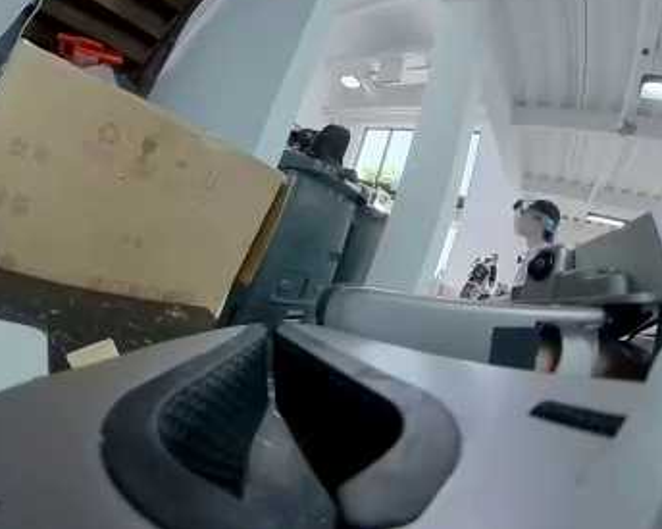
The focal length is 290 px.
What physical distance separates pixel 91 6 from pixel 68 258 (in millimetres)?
1881

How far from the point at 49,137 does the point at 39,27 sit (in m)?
1.960

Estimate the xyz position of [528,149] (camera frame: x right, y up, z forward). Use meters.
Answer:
(2.398, 1.212, 3.064)

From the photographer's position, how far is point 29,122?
8.12 inches

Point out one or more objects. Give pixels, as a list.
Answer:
- tube (93, 354)

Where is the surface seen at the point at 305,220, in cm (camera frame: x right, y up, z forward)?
(-9.5, 16.3, 108.0)

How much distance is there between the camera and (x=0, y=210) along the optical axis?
0.225 meters

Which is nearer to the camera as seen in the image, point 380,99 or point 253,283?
point 253,283

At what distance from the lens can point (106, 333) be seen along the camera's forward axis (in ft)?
0.963

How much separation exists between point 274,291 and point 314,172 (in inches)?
18.29

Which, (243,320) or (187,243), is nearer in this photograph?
(187,243)

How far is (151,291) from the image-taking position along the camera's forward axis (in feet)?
1.481

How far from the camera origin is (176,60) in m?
1.433

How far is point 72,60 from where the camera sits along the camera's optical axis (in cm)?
34.0

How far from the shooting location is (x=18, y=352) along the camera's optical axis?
0.182 m

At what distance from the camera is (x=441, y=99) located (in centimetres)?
127.8

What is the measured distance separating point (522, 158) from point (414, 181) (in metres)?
2.987

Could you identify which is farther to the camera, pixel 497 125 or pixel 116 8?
pixel 497 125
